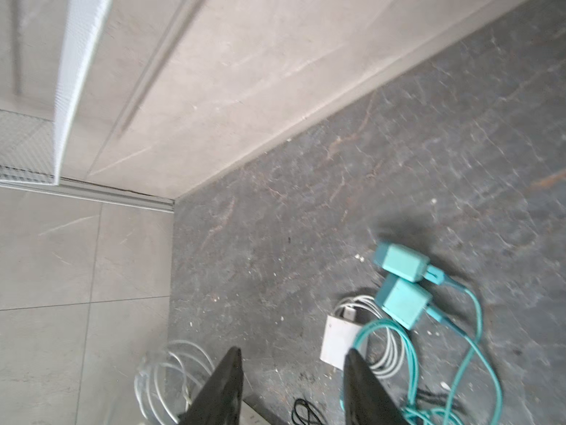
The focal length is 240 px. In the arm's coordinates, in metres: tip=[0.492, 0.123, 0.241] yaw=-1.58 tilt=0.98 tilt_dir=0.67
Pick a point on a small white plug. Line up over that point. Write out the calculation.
Small white plug: pixel (338, 341)
Going straight down, the gripper lands at: (432, 309)
Gap right in the picture ≈ -0.105 m
Gap up in the picture ≈ -0.040 m
Picture right, in the arm's axes = (cos(yaw), sin(yaw)) = (cos(-1.58), sin(-1.58)) = (-0.009, -1.000)
Picture up, in the arm's axes = (-sin(yaw), cos(yaw)) = (1.000, -0.009)
Move = gap right × picture right + gap up × picture up = -0.105 × (-0.009, -1.000) + (-0.040) × (1.000, -0.009) = (-0.039, 0.105) m
Goal = tip + move = (0.492, 0.123) + (-0.039, 0.105) = (0.453, 0.228) m
Distance to move = √((-0.039)² + 0.105²) = 0.112 m
Already lined up (within 0.02 m)? 0.112 ≥ 0.02, so no
